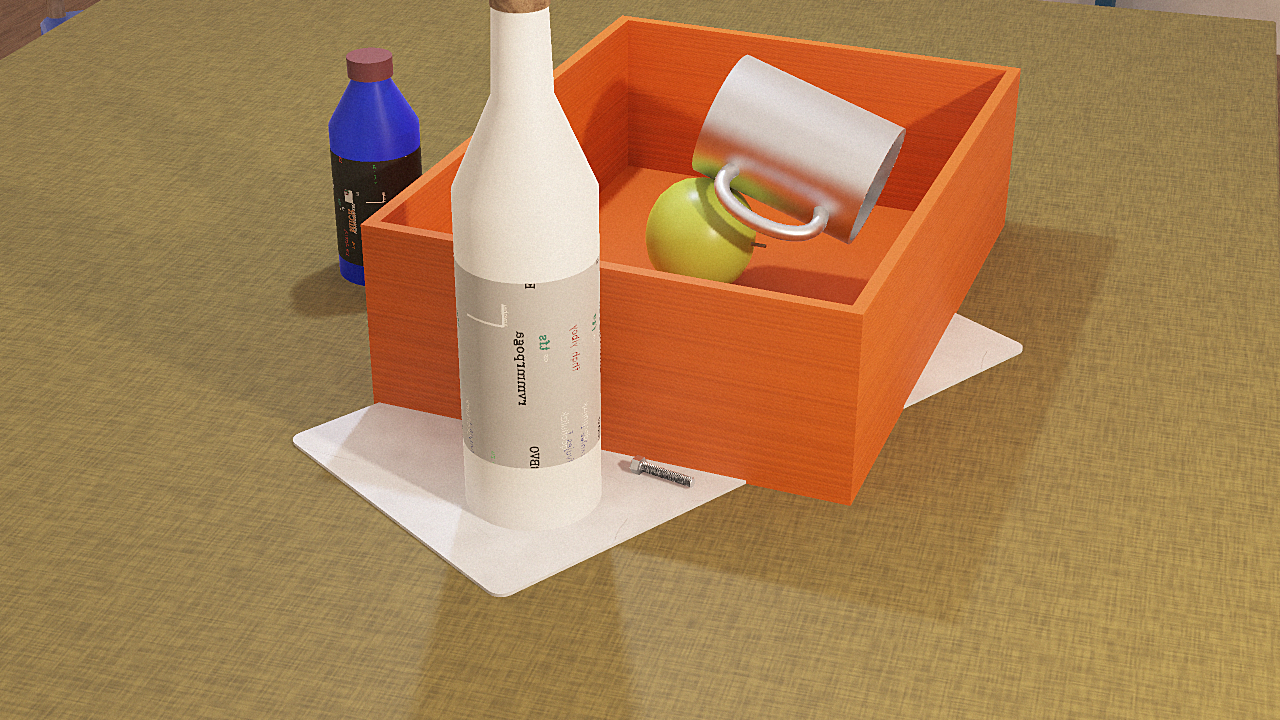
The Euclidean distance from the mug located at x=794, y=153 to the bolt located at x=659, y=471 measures 25 centimetres.
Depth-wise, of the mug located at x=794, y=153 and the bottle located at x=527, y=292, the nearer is the bottle.
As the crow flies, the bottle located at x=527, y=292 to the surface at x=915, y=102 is 49 centimetres.
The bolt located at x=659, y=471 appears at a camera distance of 108 centimetres.
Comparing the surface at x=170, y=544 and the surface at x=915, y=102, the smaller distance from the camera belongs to the surface at x=170, y=544.
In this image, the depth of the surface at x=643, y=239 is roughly 136 centimetres.
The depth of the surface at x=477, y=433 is 102 centimetres.
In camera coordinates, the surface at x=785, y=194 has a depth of 122 centimetres.
